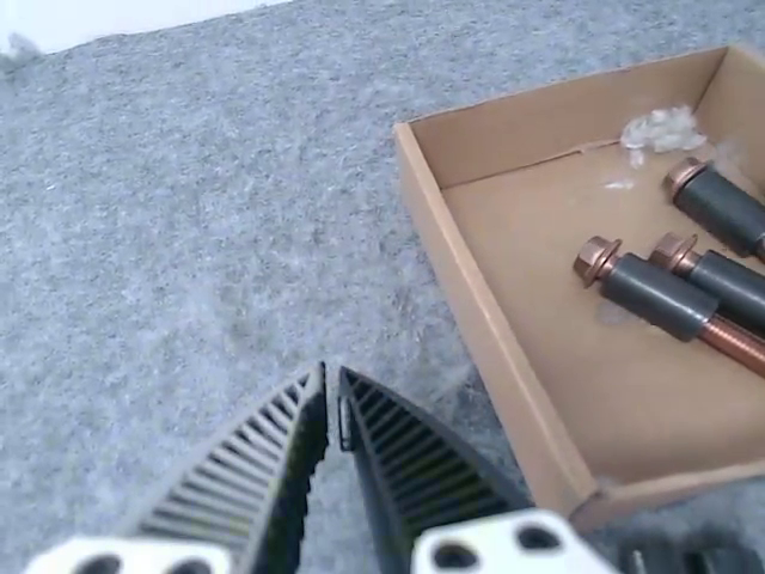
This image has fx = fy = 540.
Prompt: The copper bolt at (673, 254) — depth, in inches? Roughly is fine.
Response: 8

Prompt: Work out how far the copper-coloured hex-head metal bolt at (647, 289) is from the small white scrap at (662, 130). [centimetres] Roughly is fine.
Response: 11

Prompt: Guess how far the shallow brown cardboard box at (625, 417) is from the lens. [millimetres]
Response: 201

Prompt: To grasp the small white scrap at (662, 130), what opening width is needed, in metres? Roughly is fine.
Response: 0.02

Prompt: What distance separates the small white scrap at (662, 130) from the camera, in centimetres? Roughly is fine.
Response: 27

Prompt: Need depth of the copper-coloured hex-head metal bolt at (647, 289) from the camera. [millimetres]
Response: 208

